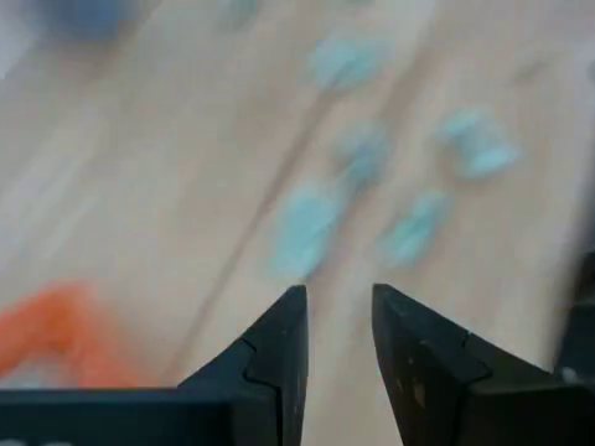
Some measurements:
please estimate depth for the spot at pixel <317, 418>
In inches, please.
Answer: 9.7 in
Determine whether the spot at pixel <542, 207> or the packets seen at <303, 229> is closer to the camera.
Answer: the packets seen at <303, 229>
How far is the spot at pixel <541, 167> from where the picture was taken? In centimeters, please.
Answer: 33.3 cm
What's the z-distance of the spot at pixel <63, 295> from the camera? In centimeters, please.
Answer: 23.7 cm
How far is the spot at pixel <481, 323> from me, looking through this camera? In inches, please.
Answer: 11.2 in
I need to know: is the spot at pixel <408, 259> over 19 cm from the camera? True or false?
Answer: true
